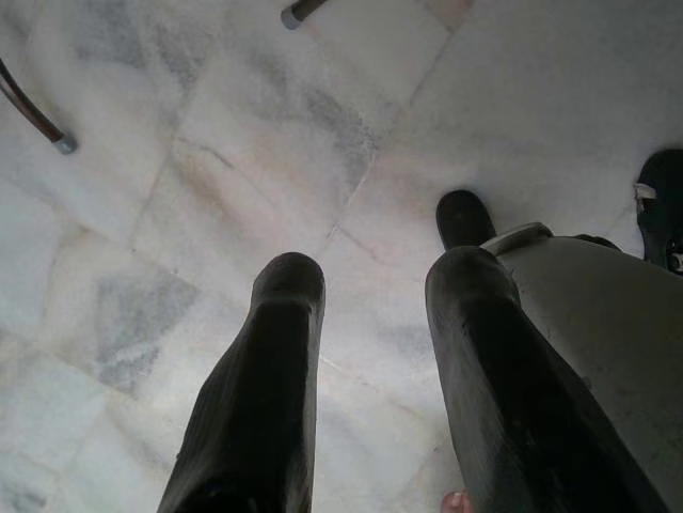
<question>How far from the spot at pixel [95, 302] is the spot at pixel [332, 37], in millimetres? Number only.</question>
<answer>549</answer>
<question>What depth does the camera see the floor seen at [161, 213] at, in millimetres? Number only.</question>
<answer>654</answer>
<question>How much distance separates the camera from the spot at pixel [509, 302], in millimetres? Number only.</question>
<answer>76</answer>
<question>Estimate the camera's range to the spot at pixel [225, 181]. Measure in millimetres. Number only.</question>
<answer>628</answer>
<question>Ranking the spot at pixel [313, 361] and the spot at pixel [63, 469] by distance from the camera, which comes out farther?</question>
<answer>spot at pixel [63, 469]</answer>
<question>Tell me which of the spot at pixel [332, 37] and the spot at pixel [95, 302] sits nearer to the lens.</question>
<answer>spot at pixel [332, 37]</answer>
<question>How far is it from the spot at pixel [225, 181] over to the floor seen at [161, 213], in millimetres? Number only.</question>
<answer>116</answer>
